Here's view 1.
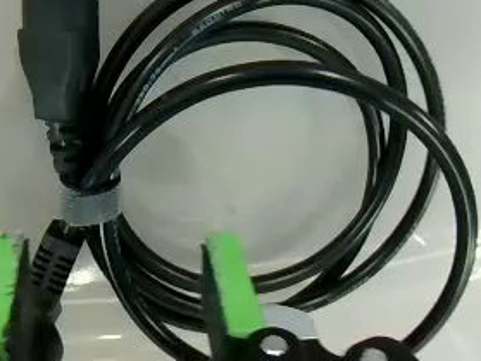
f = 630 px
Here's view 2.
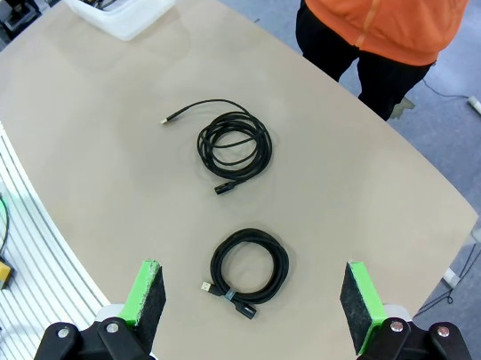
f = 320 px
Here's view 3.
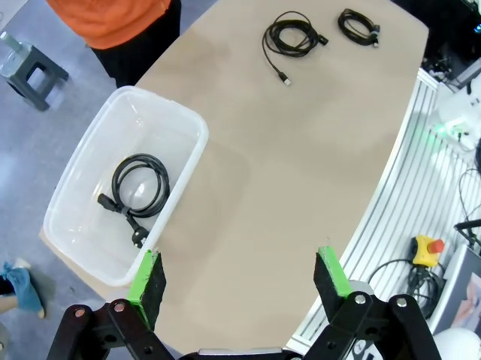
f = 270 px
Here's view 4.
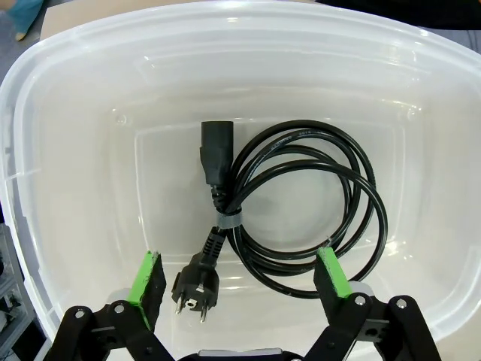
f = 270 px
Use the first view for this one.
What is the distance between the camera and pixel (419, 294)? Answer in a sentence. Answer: The camera is 267 millimeters from pixel (419, 294).
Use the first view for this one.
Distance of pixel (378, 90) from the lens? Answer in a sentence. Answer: The depth is 177 millimeters.
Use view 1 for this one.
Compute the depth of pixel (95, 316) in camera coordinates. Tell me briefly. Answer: 232 millimeters from the camera.
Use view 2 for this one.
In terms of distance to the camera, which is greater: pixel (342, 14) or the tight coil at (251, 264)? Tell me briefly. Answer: Looks like pixel (342, 14).
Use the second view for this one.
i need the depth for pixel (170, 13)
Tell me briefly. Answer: 704 millimeters.
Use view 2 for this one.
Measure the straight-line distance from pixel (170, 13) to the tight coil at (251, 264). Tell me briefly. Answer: Looks like 608 millimeters.
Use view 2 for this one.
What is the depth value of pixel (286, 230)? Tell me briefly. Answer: About 528 millimeters from the camera.
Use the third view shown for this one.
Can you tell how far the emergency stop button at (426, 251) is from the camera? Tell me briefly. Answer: Around 612 millimeters.
